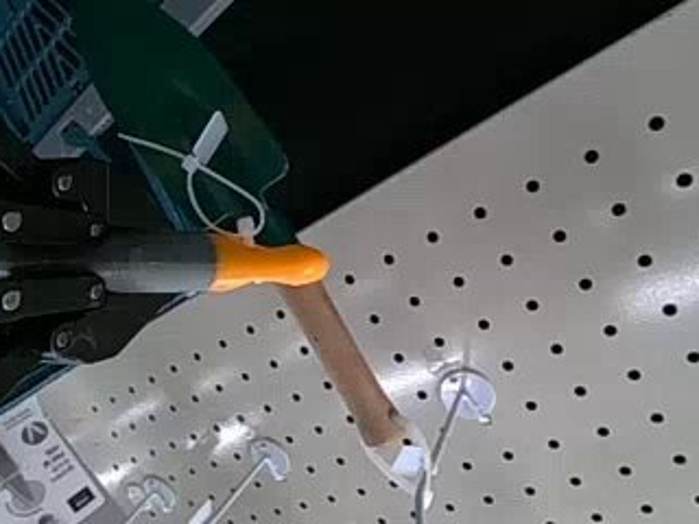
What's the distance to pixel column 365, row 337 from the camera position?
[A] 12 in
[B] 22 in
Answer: [A]
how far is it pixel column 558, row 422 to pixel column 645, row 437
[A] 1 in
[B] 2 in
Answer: [B]
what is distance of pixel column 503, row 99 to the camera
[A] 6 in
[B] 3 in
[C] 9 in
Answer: [C]
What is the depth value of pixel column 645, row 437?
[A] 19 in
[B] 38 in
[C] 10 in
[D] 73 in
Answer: [C]
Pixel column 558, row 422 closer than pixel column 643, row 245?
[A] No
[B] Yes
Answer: [A]
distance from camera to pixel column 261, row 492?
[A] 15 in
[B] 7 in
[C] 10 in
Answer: [A]
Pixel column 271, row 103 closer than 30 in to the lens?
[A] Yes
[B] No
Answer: [A]
